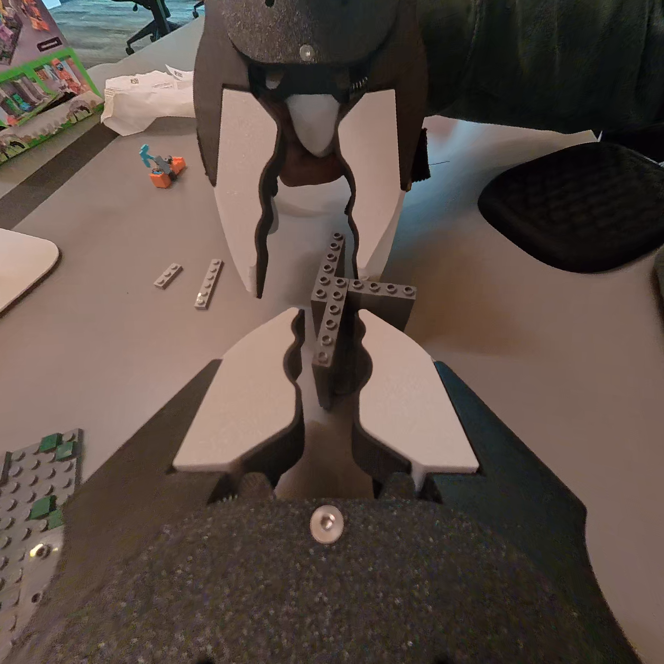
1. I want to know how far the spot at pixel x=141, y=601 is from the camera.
roughly 4.0 centimeters
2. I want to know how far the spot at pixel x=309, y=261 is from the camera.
roughly 22.8 centimeters
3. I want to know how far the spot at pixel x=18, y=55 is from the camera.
roughly 30.6 centimeters
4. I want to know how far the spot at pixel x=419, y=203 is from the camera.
roughly 26.6 centimeters
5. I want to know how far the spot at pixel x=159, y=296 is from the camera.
roughly 21.2 centimeters
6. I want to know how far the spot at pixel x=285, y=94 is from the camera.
roughly 13.2 centimeters
